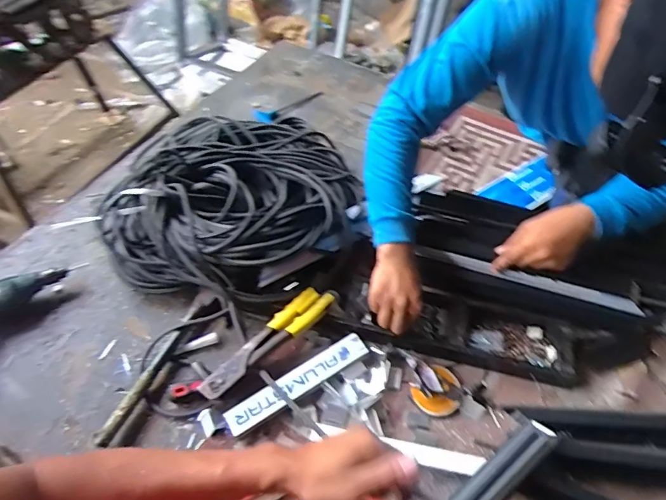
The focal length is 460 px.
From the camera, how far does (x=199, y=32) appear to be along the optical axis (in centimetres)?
216.5

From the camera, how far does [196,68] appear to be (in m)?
2.01

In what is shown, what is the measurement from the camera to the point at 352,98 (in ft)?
3.92

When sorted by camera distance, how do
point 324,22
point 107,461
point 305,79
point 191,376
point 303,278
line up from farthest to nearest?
1. point 324,22
2. point 305,79
3. point 303,278
4. point 191,376
5. point 107,461

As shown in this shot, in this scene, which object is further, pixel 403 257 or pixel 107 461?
pixel 403 257

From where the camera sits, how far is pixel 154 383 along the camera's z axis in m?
0.70

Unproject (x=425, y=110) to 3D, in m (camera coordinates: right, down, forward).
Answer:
(0.149, -0.225, 0.734)

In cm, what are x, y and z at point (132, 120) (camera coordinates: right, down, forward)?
(-84.8, -54.6, 192.3)

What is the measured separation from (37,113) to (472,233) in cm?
168.3

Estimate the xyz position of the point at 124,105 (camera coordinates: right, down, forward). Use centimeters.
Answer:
(-88.4, -61.0, 192.5)

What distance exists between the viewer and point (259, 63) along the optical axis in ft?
4.05

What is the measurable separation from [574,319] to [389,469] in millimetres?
508

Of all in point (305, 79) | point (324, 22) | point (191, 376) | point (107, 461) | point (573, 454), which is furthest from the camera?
point (324, 22)

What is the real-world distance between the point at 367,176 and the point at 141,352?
48.7cm

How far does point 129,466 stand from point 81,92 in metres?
1.92

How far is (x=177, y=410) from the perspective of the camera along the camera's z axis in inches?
27.46

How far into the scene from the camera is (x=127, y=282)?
2.642ft

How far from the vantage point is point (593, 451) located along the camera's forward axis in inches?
25.11

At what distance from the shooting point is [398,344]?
2.462 ft

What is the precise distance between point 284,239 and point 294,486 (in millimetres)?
410

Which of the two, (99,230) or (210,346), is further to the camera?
(99,230)

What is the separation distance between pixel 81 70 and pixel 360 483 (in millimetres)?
2041

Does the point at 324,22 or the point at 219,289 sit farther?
the point at 324,22
